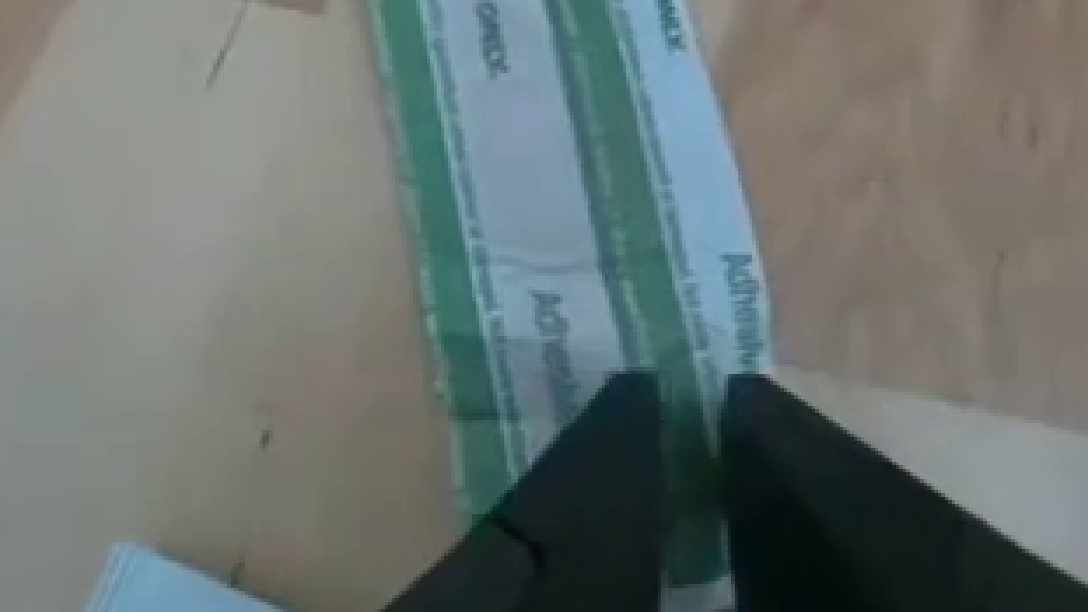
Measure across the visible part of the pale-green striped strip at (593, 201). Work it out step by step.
True size ≈ 3.4 cm
Edges: (414, 235), (738, 175)
Apparent size = √((738 - 414)² + (235 - 175)²) = 330 px
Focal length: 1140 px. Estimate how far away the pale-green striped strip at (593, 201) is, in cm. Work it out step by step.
Distance = focal length × true size / apparent size = 1140 × 3.4 / 330 = 11.7 cm
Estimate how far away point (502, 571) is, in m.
0.067
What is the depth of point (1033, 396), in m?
0.108
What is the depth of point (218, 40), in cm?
12.6
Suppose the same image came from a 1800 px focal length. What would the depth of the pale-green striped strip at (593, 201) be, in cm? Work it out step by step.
Distance = focal length × true size / apparent size = 1800 × 3.4 / 330 = 18.5 cm
